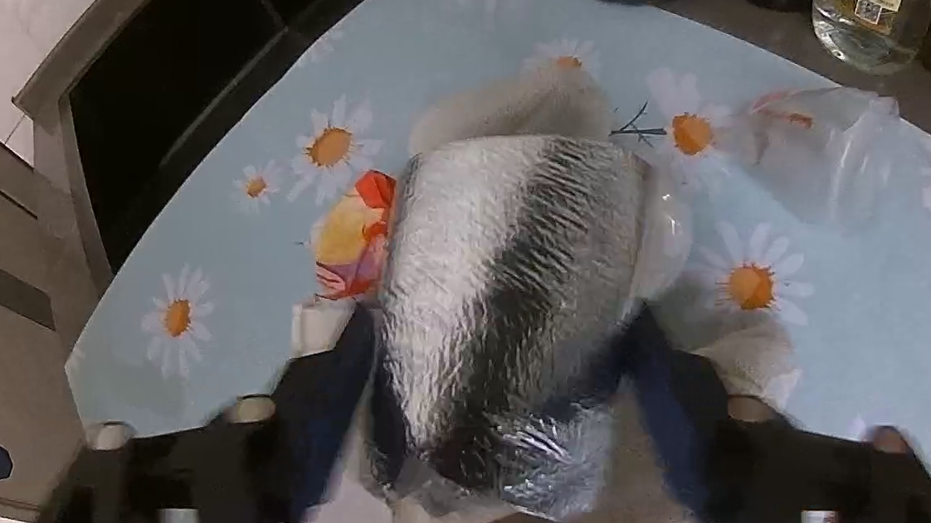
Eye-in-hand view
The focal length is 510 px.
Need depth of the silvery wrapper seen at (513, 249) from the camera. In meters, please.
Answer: about 0.100 meters
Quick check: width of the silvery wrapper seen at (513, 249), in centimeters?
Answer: about 4.9 centimeters
